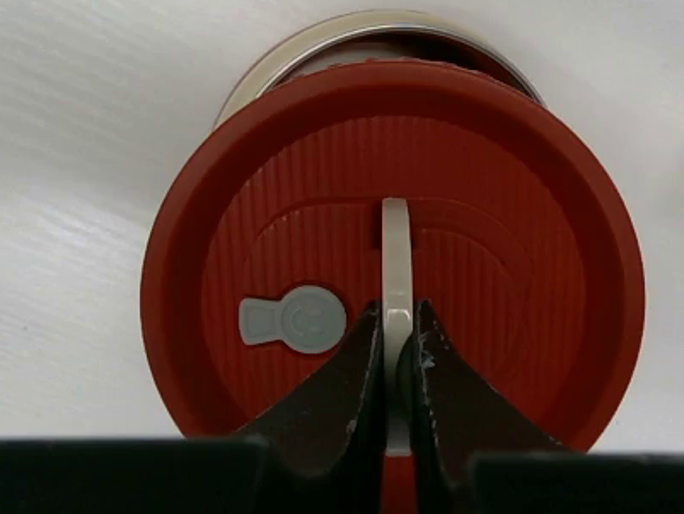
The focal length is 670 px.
**From where this photo was taken, how far away is the spot at (601, 376) in centimetres?**
15.0

**What's the distance from my viewpoint to the spot at (2, 241) in centimetres?**
23.8

**Tell me how far into the scene the spot at (662, 258) sits, measured from the camera. [centimetres]**
28.5

